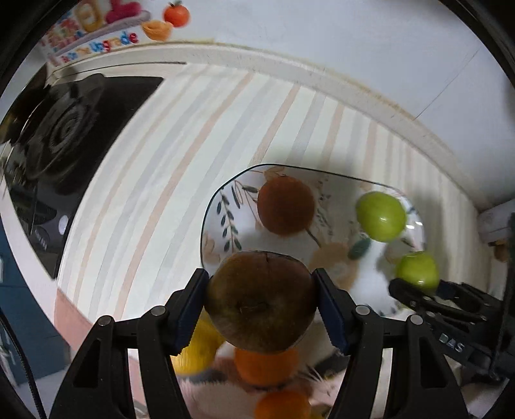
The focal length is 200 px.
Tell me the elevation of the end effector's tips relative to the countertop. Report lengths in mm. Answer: 78 mm.
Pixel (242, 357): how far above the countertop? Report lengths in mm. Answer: 40 mm.
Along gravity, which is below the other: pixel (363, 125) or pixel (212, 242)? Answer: Pixel (363, 125).
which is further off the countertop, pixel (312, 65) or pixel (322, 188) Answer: Pixel (312, 65).
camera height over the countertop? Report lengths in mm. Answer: 213 mm.
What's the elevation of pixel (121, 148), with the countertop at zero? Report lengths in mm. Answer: 0 mm.
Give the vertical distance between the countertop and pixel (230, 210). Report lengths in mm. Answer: 16 mm.
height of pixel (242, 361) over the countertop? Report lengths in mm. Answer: 41 mm.
